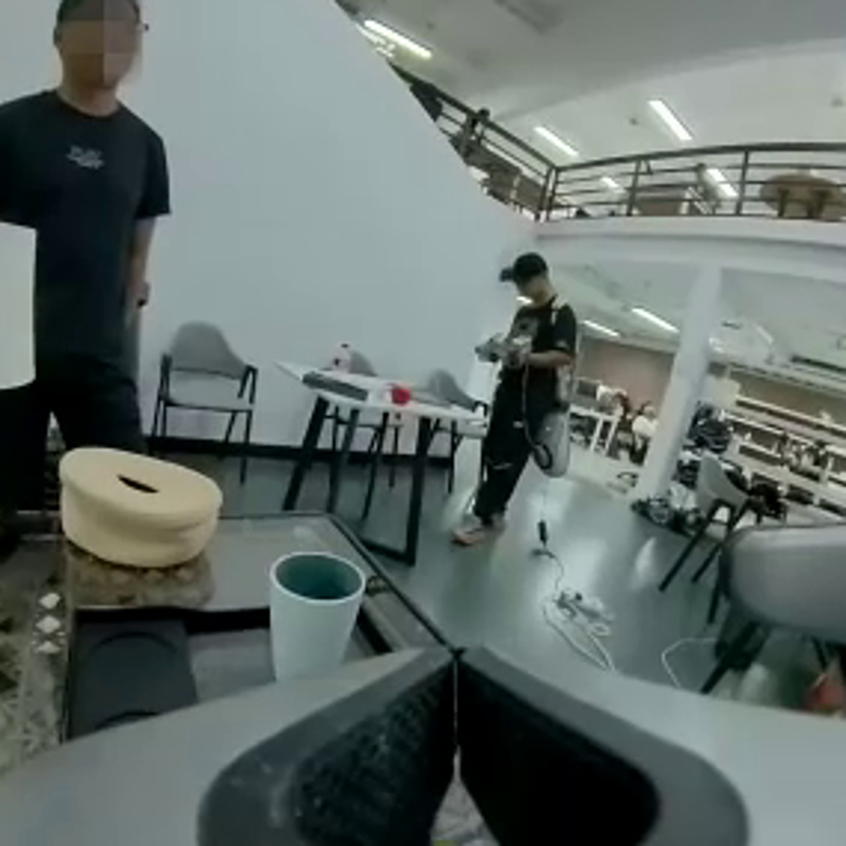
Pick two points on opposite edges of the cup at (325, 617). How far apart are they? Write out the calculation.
Actual size ≈ 7.2 cm
Opposite edges: (271, 617), (357, 617)
Size in the image = 357 - 271 = 86 px
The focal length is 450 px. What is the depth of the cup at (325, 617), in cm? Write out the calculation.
Depth = focal length × actual size / size in the image = 450 × 7.2 / 86 = 37.7 cm
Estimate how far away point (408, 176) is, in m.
2.80
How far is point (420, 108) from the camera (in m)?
2.68
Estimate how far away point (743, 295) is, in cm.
401.2
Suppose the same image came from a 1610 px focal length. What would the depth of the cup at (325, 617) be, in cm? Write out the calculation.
Depth = focal length × actual size / size in the image = 1610 × 7.2 / 86 = 134.8 cm
